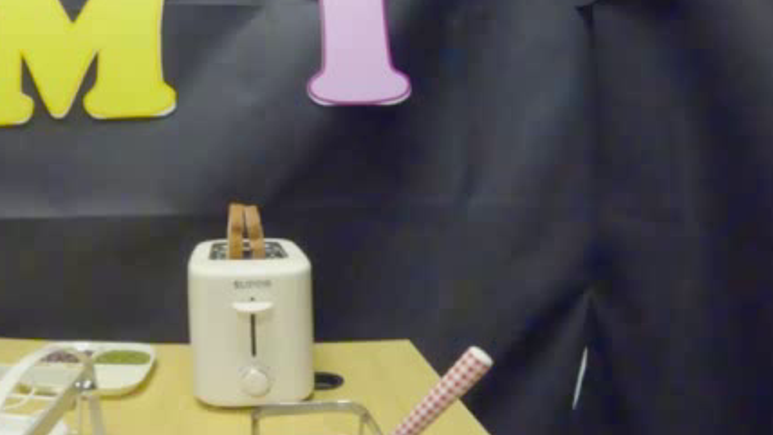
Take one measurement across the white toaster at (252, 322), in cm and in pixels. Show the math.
Physical size ~ 11.8 cm
Edges: (190, 324), (311, 321)
Size in pixels = sqrt((311 - 190)**2 + (324 - 321)**2) = 121 px
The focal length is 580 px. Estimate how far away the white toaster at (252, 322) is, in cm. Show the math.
Distance from the camera = focal length * physical size / size in pixels = 580 * 11.8 / 121 = 56.6 cm
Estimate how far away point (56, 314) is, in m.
0.849
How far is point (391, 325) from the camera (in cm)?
93.2
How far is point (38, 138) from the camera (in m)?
0.821
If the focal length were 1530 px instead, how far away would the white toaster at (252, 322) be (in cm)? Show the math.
Distance from the camera = focal length * physical size / size in pixels = 1530 * 11.8 / 121 = 149.2 cm
